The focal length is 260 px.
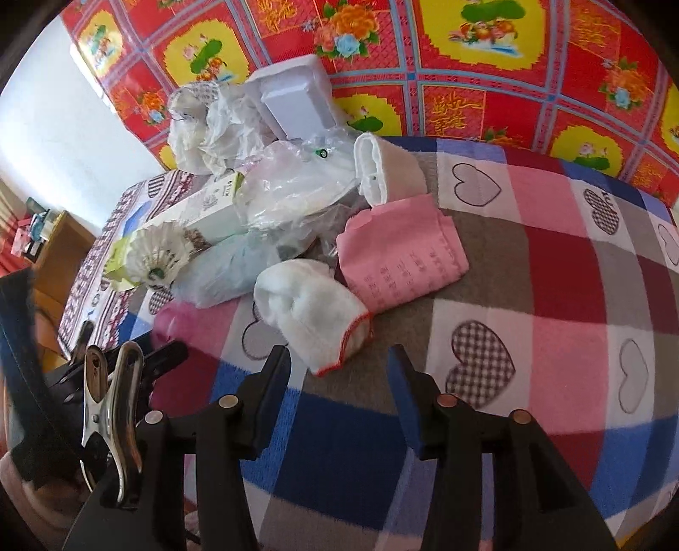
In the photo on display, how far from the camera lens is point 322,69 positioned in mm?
178

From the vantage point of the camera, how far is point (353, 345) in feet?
0.496

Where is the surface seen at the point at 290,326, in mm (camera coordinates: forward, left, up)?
(156, 30, -25)

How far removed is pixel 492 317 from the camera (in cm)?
14.9

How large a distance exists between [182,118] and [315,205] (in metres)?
0.234

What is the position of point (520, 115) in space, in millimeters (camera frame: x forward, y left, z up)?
(177, -185, 174)

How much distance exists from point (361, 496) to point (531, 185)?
0.936 feet

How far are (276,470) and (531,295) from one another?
0.209 m

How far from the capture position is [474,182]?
20.1 cm

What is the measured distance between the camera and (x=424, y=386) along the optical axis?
0.279 ft

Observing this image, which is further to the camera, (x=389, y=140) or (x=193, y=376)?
(x=389, y=140)

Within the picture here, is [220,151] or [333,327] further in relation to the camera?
[220,151]

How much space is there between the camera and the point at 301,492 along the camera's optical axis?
0.126 metres

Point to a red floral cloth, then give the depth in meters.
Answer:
(509, 106), 0.174 meters

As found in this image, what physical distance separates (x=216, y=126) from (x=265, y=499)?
357 millimetres

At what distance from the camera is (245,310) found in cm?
19.9

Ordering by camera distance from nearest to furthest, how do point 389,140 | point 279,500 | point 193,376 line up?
point 279,500 < point 193,376 < point 389,140

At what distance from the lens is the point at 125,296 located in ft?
0.842

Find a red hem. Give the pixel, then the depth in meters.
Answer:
(342, 351), 0.144 meters
